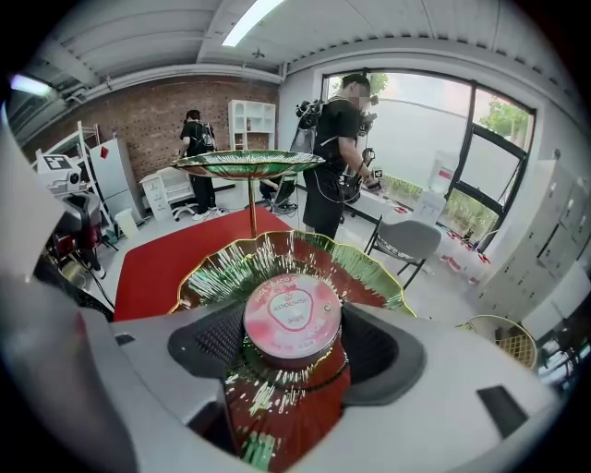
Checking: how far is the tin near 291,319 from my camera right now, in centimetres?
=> Roughly 8.2 cm from the viewpoint.
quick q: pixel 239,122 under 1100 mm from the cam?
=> No.
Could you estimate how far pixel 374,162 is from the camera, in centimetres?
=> Close to 213.4 cm.
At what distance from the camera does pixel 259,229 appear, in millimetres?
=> Looks like 499 mm.
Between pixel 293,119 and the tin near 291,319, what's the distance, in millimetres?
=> The distance is about 3709 mm.
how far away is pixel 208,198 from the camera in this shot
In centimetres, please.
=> The depth is 207.4 cm.
